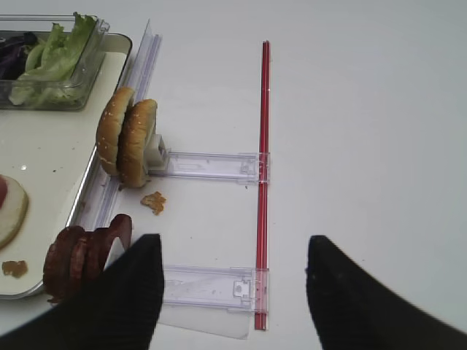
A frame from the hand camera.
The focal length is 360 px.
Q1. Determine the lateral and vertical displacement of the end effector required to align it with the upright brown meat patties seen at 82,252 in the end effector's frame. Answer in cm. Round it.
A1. Move 12 centimeters left and 10 centimeters down.

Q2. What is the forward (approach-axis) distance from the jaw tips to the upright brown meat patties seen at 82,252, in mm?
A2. Roughly 141 millimeters.

